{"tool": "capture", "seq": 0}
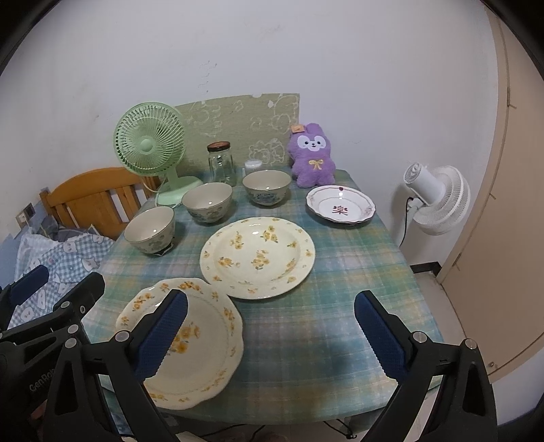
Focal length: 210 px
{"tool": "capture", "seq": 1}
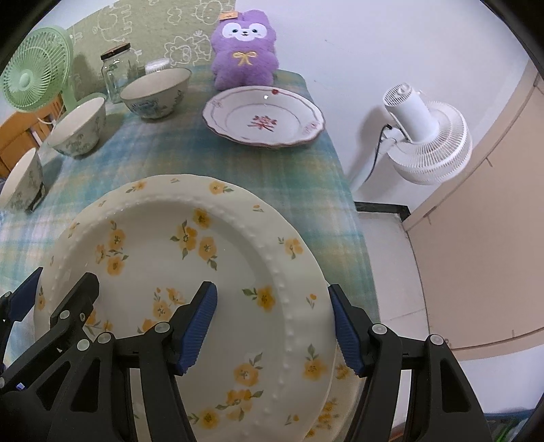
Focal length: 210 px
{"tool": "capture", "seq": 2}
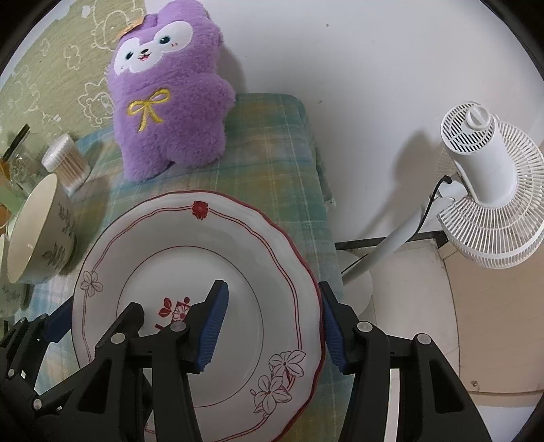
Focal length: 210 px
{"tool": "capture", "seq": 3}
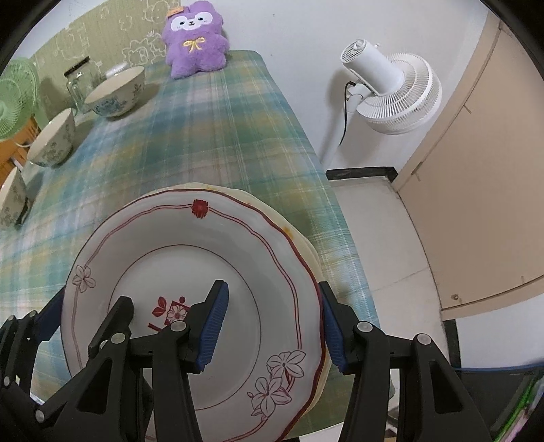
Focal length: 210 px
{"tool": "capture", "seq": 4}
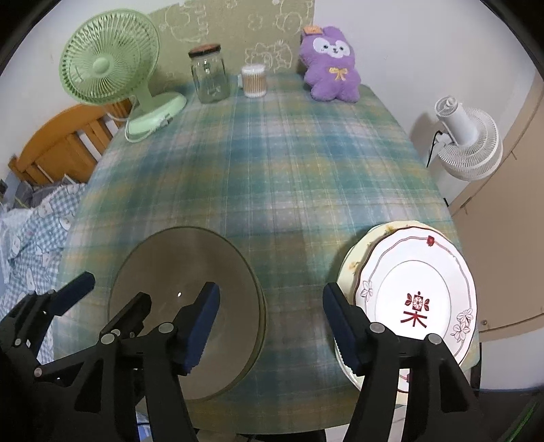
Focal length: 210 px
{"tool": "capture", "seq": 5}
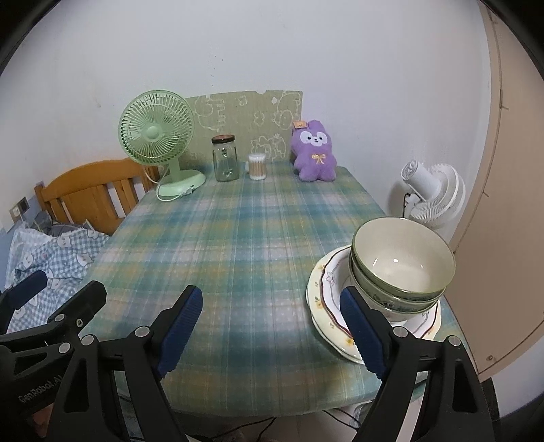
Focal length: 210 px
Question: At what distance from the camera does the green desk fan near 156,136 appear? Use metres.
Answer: 0.426 meters

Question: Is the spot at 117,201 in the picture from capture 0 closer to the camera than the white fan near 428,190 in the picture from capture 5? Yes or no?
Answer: No

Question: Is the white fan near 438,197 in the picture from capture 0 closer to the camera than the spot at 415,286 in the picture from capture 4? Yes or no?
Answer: No

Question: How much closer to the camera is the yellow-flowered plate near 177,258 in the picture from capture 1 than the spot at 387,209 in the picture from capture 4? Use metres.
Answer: 0.134 meters

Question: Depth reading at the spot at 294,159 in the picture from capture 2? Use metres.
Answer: 0.188 meters

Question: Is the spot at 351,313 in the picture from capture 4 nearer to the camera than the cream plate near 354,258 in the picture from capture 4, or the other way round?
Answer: The spot at 351,313 in the picture from capture 4

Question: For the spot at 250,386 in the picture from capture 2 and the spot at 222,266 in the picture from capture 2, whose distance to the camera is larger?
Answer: The spot at 222,266 in the picture from capture 2

